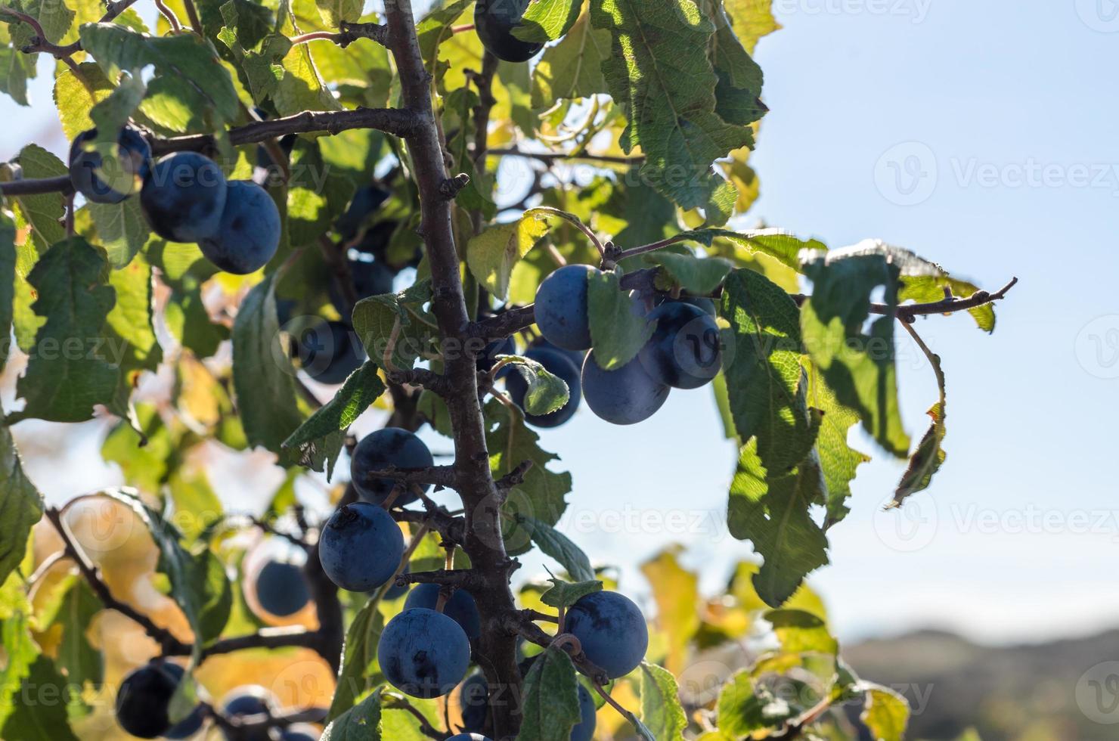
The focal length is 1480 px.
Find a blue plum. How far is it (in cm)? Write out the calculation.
Location: (244, 230)
Endpoints: (230, 272), (258, 185)
Size in pixels = √((258 - 230)² + (272 - 185)²) = 91 px
Physical size ≈ 1.8 cm
Distance = focal length × physical size / size in pixels = 1480 × 1.8 / 91 = 29.3 cm
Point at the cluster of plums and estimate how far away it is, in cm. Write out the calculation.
Location: (629, 382)
Endpoints: (486, 348), (720, 355)
Size in pixels = √((720 - 486)² + (355 - 348)²) = 234 px
Physical size ≈ 4.3 cm
Distance = focal length × physical size / size in pixels = 1480 × 4.3 / 234 = 27.2 cm
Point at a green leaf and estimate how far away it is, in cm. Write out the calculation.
Location: (850, 342)
Endpoints: (834, 253), (894, 454)
Size in pixels = √((894 - 834)² + (454 - 253)²) = 210 px
Physical size ≈ 3.3 cm
Distance = focal length × physical size / size in pixels = 1480 × 3.3 / 210 = 23.3 cm
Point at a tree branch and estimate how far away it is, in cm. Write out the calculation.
Location: (904, 311)
Endpoints: (470, 329), (1016, 284)
Size in pixels = √((1016 - 470)² + (329 - 284)²) = 548 px
Physical size ≈ 10.1 cm
Distance = focal length × physical size / size in pixels = 1480 × 10.1 / 548 = 27.3 cm
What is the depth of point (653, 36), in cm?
29.5
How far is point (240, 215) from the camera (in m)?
0.287
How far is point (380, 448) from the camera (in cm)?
31.3
